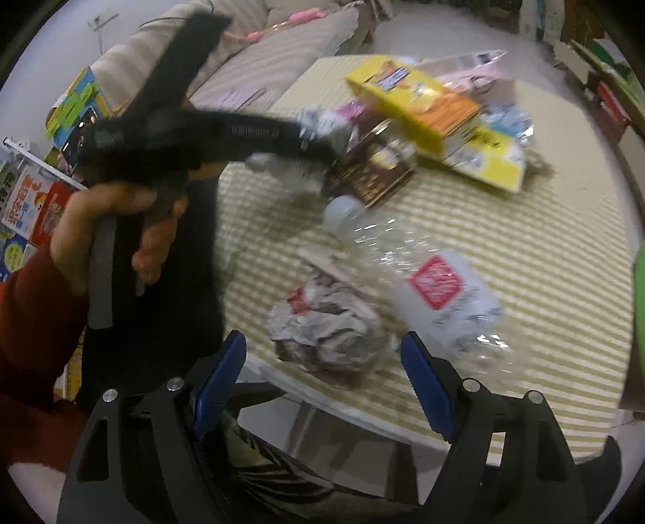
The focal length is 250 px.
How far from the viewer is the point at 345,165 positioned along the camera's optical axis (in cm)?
20.7

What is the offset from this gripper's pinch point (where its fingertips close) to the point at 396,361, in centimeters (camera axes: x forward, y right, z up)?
(3.8, 5.2, -3.0)

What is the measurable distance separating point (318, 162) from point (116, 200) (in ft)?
0.495

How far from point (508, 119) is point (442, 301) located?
0.228 m

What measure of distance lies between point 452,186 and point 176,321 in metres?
0.278

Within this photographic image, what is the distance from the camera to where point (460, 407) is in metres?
0.065

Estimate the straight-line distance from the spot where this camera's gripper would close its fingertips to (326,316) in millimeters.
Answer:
19

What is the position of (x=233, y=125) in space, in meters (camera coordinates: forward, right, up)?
(0.113, -0.050, 0.080)

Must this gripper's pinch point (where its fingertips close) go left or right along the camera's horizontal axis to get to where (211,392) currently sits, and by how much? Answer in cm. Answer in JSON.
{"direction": "left", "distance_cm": 4.1}

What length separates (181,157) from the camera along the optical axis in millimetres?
116

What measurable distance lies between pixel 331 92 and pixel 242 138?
26.2cm

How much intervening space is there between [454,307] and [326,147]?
14.9 cm

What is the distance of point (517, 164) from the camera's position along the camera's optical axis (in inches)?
6.16

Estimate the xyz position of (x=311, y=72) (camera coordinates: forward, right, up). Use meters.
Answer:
(0.344, -0.022, 0.361)

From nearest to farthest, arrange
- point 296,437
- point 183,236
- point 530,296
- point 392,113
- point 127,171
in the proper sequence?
point 127,171 < point 530,296 < point 392,113 < point 183,236 < point 296,437

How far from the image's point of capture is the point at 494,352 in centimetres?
12.0

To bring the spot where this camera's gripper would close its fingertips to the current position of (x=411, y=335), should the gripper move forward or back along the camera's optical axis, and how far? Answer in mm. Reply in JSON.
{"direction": "back", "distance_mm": 23}

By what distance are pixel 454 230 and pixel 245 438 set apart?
0.270 metres

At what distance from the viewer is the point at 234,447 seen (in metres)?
0.174

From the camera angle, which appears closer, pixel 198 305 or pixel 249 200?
pixel 198 305

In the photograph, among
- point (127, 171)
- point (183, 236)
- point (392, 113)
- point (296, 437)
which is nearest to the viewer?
point (127, 171)

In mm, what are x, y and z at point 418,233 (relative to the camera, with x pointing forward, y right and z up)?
(190, 77, 30)

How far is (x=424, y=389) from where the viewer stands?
8.5 cm

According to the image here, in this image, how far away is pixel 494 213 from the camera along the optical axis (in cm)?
17.5

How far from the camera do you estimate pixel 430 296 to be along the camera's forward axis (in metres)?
0.124

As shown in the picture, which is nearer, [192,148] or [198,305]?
[192,148]

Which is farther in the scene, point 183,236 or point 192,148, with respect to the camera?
point 183,236
